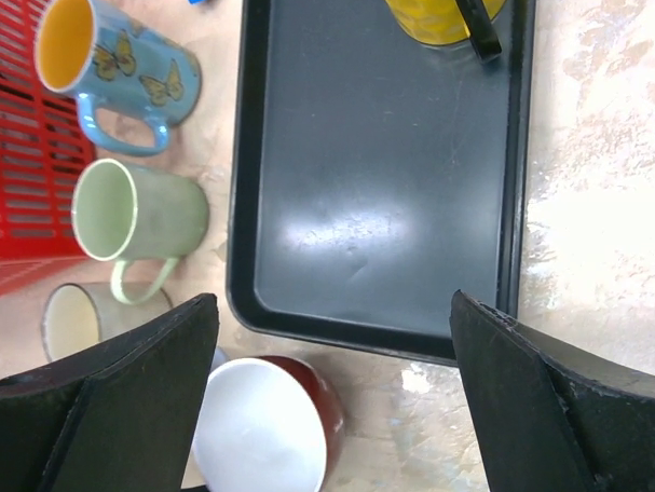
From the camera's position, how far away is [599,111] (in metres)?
0.27

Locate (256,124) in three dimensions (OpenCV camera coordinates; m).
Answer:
(-0.065, -0.111, 0.389)

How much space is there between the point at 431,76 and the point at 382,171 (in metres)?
0.08

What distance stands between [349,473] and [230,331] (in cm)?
16.6

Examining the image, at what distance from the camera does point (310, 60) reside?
0.37 meters

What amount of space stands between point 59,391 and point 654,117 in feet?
1.06

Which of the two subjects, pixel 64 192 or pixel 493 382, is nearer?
pixel 493 382

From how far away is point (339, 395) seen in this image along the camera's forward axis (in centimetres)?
35.1

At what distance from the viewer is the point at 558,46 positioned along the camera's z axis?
28.1 cm

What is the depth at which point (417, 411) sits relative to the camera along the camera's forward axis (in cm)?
32.0

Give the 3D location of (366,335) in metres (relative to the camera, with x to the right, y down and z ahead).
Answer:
(0.031, 0.070, 0.332)

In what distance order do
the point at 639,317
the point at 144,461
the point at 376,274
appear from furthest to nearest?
the point at 376,274 → the point at 639,317 → the point at 144,461

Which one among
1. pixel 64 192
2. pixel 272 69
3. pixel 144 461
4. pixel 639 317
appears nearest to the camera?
pixel 144 461

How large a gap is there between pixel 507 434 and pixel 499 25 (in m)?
0.29

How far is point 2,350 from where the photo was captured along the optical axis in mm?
607

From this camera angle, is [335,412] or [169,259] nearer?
[335,412]

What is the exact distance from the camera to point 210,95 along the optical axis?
0.43m

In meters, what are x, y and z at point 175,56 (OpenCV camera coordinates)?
(-0.143, -0.178, 0.402)

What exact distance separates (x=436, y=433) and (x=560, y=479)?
0.852 feet

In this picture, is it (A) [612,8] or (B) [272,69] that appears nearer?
(A) [612,8]

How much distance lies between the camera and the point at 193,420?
12.5 centimetres

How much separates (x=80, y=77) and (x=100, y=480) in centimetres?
35.3

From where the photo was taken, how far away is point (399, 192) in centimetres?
33.1
